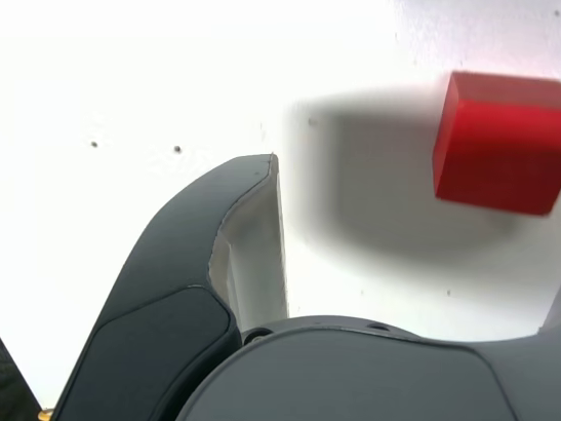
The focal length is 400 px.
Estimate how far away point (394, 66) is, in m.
0.171
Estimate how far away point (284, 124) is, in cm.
20.0
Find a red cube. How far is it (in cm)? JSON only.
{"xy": [508, 143], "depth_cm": 13.2}
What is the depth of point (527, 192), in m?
0.139
